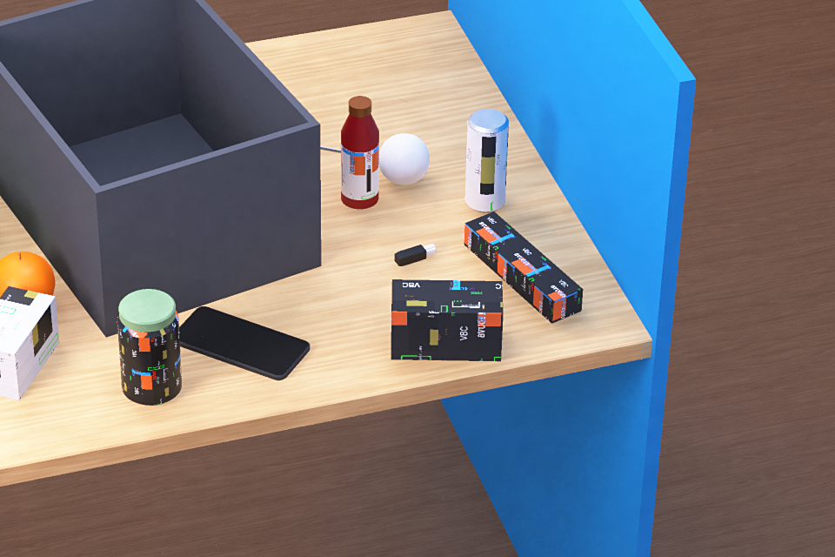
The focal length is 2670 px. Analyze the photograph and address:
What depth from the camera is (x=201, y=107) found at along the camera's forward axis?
3.580 metres

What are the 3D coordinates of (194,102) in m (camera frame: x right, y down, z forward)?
(-0.301, -0.238, 3.598)

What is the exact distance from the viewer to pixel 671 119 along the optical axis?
309.2 centimetres

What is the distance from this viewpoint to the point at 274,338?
3.271m

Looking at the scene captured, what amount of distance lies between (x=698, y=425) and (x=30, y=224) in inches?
52.30

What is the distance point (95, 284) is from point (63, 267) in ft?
0.374

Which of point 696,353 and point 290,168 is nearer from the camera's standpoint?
point 290,168

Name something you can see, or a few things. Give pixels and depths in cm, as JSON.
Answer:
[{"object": "box", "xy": [446, 320], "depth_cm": 321.5}, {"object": "ball", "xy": [404, 158], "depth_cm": 349.3}]

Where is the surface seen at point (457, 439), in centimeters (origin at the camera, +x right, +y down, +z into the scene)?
(6.3, 25.8, 426.1)

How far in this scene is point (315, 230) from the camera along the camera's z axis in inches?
132.21

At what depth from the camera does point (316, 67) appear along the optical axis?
12.327ft

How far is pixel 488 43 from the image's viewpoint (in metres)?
3.732

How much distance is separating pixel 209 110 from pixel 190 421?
560mm

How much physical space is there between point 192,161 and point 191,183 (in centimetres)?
2.9

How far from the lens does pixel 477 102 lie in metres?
3.696

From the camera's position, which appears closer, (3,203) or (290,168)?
(290,168)

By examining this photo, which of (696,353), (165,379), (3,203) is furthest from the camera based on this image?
(696,353)

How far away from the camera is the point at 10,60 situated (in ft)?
11.359
